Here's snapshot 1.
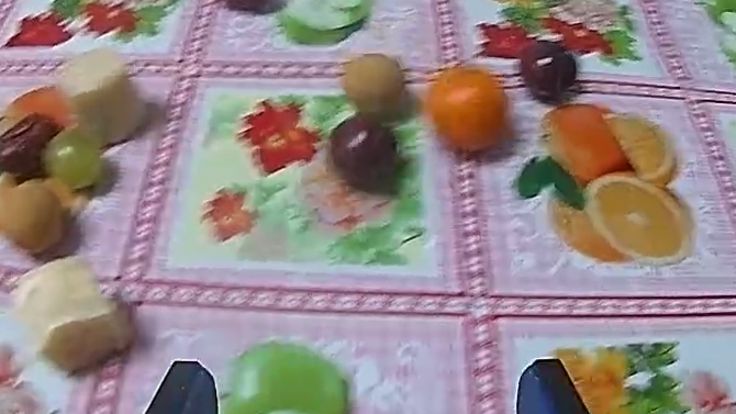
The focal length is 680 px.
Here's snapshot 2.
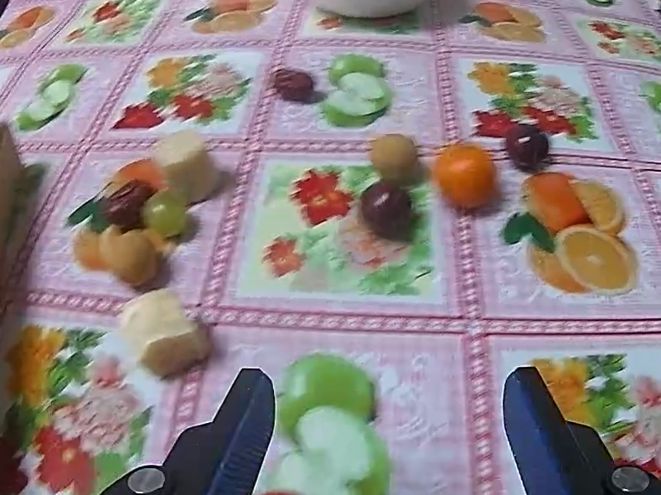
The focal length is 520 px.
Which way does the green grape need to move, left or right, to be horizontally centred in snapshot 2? right
